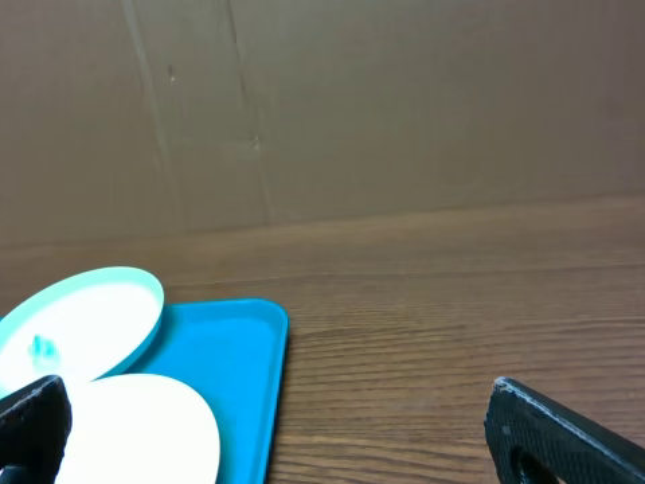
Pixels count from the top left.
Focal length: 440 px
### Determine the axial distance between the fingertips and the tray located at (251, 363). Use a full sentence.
The along-axis distance from the fingertips to the tray located at (251, 363) works out to 22.8 cm.

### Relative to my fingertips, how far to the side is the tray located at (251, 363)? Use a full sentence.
In the left-right direction, the tray located at (251, 363) is displaced from the claw by 2.2 cm left.

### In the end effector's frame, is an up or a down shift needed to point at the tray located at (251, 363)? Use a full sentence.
To aim directly at the tray located at (251, 363), the end effector must shift, in its own frame, down.

